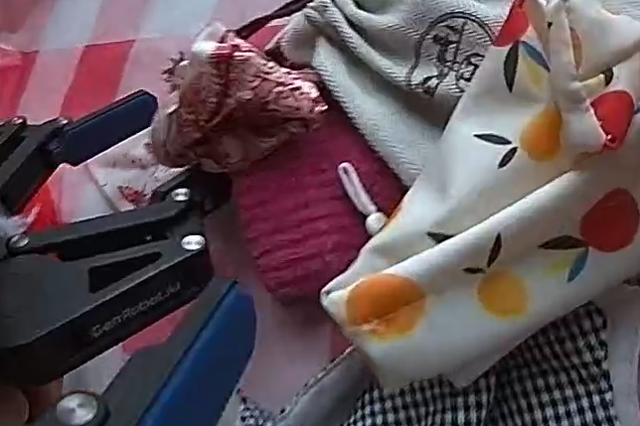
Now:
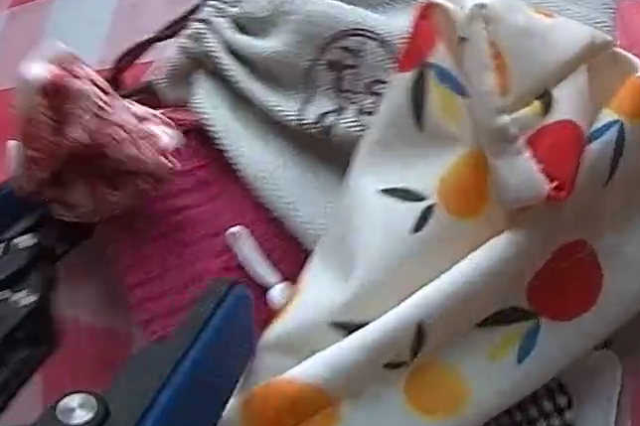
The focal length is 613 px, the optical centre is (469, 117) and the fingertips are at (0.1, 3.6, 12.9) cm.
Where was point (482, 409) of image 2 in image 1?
[538, 314]
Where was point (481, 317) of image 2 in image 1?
[544, 240]
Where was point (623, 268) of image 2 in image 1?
out of view
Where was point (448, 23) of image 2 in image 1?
[537, 11]
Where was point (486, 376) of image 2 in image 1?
[543, 288]
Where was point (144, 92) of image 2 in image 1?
[274, 53]
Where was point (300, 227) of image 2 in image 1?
[401, 166]
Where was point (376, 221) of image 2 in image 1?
[469, 158]
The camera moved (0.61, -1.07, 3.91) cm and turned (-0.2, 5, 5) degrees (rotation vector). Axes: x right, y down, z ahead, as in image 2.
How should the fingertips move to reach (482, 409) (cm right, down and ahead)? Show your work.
Same point in image 1: (538, 314)
Lens distortion: too large to triangulate
Depth by eye ≈ 11.9 cm
Right of the camera ≈ 0.3 cm
Down from the camera ≈ 6.2 cm
Offset = (right, down, depth) − fingertips = (0.3, 6.2, 11.9) − (0.1, 3.6, 12.9) = (0.2, 2.6, -1.0) cm
Between the fingers? no
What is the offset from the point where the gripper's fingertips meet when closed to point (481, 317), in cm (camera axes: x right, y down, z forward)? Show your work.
Same point in image 1: (544, 240)
Lens distortion: small
Without the rotation = (544, 240) rotated by (0.2, -5, -5) degrees = (500, 232)
Parallax in y = 232 − 317 = -85 px
Pixels from centre = 232 − 117 = 115 px
Depth = (focal length × move down − pixels from centre × move ahead) ÷ parallax = (613 × (-1.07) − 115 × 3.91) ÷ (-85) = (-655.91 − 449.65) ÷ (-85) = -1105.56 ÷ (-85) = 13.0 cm
Right of the camera = (x − centre x) × depth ÷ focal length = (481 − 469) × 13.0 ÷ 613 = 0.3 cm
Down from the camera = (y − centre y) × depth ÷ focal length = (317 − 117) × 13.0 ÷ 613 = 4.2 cm
Offset = (right, down, depth) − fingertips = (0.3, 4.2, 13.0) − (0.1, 3.6, 12.9) = (0.2, 0.6, 0.1) cm
Between the fingers? yes
